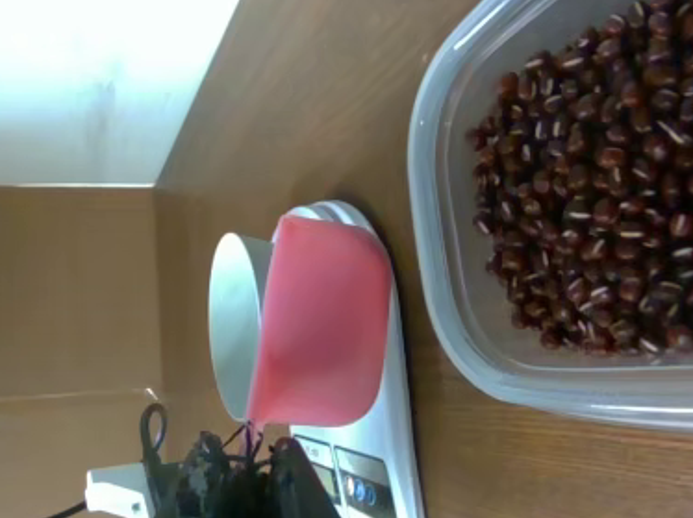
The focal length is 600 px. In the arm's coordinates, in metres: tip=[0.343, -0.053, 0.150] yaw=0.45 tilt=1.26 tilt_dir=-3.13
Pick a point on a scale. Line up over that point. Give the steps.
Scale: pixel (362, 454)
Where the gripper would land: (672, 414)
Offset right in the image ≈ -0.226 m
Offset up in the image ≈ -0.091 m
Image right, in the arm's axes = (cos(yaw), sin(yaw)) = (cos(0.45), sin(0.45)) = (0.900, 0.435)
Image up, in the arm's axes = (-sin(yaw), cos(yaw)) = (-0.435, 0.900)
Move = offset right × image right + offset up × image up = -0.226 × (0.900, 0.435) + (-0.091) × (-0.435, 0.900) = (-0.164, -0.180) m
Goal = tip + move = (0.343, -0.053) + (-0.164, -0.180) = (0.179, -0.233) m
Length of the move = √((-0.164)² + (-0.180)²) = 0.244 m
Lined up to begin with (within 0.02 m)? 0.244 ≥ 0.02, so no
